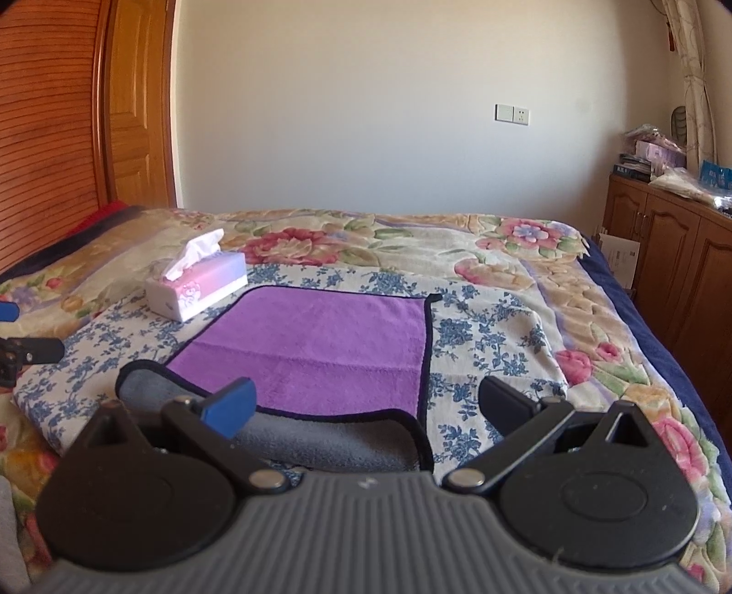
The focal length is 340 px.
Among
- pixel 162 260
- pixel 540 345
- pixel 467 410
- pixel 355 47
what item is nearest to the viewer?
pixel 467 410

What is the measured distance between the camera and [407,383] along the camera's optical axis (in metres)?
0.30

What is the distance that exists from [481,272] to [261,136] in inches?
54.53

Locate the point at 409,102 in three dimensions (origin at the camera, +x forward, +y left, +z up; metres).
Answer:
(1.313, -0.180, 0.876)

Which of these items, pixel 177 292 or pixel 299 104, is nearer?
pixel 177 292

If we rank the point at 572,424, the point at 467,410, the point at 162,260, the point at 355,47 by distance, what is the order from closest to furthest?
the point at 572,424 → the point at 467,410 → the point at 162,260 → the point at 355,47

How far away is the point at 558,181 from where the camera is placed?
4.364ft

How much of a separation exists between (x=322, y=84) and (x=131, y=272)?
4.031 ft

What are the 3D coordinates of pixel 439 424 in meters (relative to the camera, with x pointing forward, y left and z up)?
(0.260, -0.057, -0.102)

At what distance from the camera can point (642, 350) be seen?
382mm

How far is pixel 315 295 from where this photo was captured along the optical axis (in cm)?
46.5

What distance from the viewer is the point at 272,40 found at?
4.071ft

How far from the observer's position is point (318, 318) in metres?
0.41

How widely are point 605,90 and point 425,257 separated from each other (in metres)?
1.40

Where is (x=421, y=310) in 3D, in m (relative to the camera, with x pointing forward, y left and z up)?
(0.431, -0.066, -0.013)

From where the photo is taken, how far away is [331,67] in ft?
4.21

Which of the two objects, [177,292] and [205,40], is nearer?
[177,292]

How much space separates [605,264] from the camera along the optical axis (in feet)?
2.23

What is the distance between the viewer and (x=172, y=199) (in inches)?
64.42

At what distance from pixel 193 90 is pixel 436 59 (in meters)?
1.27

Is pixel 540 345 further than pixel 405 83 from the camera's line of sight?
No

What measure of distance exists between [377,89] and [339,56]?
0.820ft

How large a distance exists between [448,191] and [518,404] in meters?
1.50
